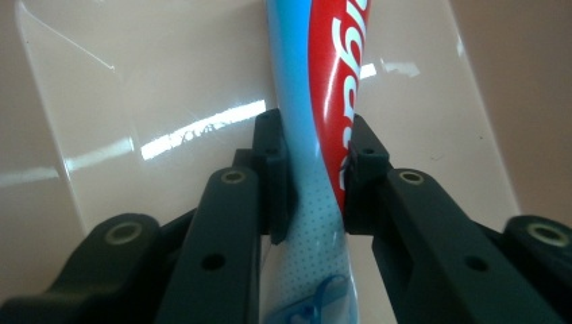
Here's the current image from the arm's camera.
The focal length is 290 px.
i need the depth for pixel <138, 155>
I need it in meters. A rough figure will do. Close to 0.11 m.
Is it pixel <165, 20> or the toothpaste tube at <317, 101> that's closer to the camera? The toothpaste tube at <317, 101> is closest.
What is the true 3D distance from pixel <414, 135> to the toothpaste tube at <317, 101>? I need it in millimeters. I'd say 61 mm.
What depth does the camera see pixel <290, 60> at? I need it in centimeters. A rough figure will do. Pixel <290, 60> sits about 9 cm away.
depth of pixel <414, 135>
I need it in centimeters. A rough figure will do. I'd estimate 13 cm.
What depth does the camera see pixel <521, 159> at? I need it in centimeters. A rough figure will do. That's 12 cm.
